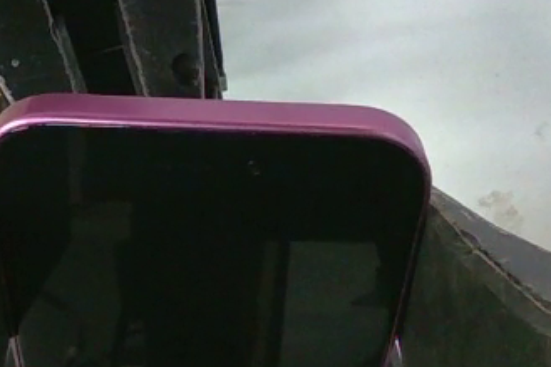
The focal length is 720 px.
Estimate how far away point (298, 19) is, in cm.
54.1
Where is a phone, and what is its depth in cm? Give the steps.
Location: (208, 222)
Edge pixels: (5, 296), (406, 296)
Apparent size = 406 − 5 = 401 px
Physical size ≈ 6.9 cm
Depth = focal length × physical size / apparent size = 720 × 6.9 / 401 = 12.4 cm
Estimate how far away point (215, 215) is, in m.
0.117
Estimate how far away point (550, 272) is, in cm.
9.0
